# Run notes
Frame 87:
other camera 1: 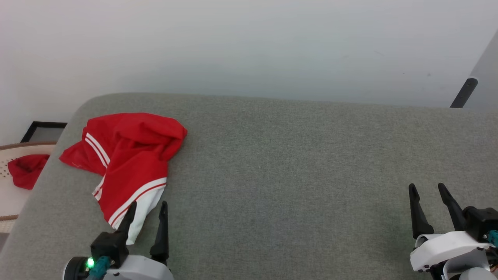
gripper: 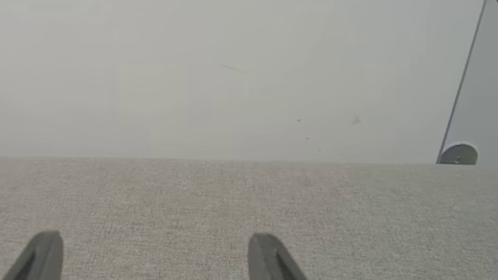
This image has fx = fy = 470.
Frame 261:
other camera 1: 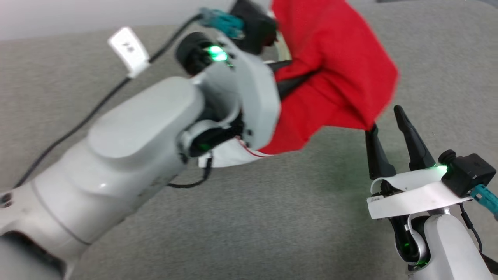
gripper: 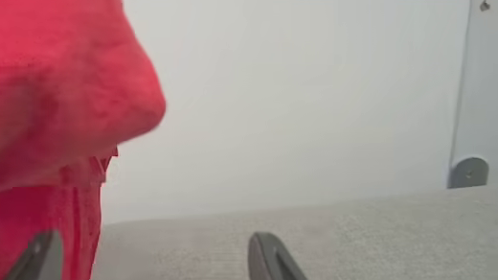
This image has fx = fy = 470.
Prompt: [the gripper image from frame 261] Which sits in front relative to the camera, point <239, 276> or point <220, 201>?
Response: point <239, 276>

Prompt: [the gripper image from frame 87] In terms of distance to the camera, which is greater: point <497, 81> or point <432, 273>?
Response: point <497, 81>

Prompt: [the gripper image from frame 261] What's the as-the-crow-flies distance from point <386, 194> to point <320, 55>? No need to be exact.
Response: 7 inches

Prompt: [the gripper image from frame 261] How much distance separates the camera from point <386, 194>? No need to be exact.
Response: 23 inches

